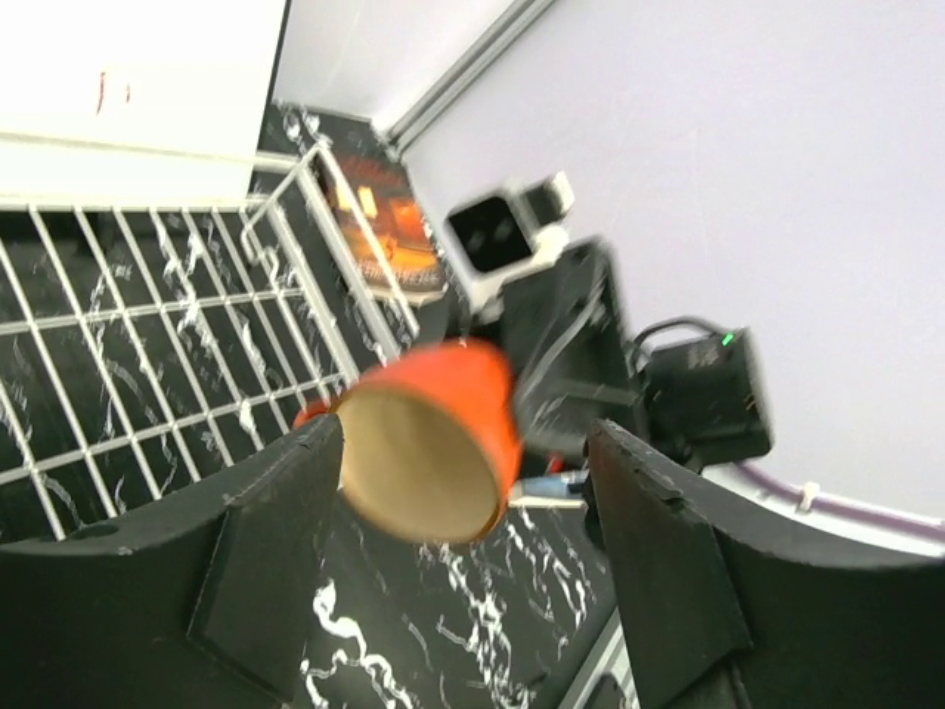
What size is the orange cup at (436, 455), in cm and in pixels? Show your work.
Real span ≈ 6.1 cm
Edges: (385, 366), (482, 535)
Span in the image = √((482 − 385)² + (535 − 366)²) = 195 px
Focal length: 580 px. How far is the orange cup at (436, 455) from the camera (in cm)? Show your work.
Distance from the camera = focal length × real span ÷ span in the image = 580 × 6.1 ÷ 195 = 18.1 cm
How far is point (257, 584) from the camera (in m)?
0.091
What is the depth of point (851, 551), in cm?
7.0
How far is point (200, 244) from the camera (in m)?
0.504
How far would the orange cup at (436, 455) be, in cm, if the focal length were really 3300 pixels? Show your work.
Distance from the camera = focal length × real span ÷ span in the image = 3300 × 6.1 ÷ 195 = 103.2 cm
